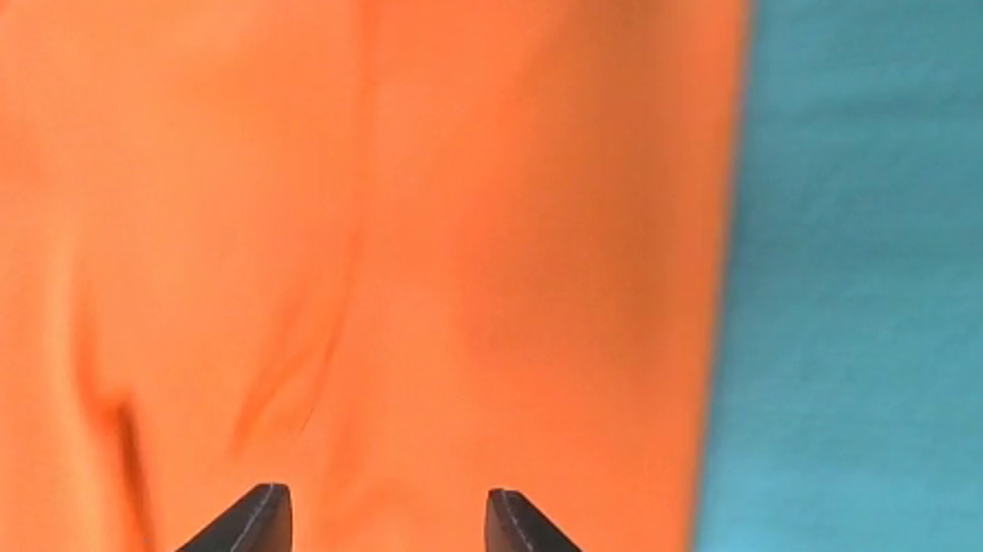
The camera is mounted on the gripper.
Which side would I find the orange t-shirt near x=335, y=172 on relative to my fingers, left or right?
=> left
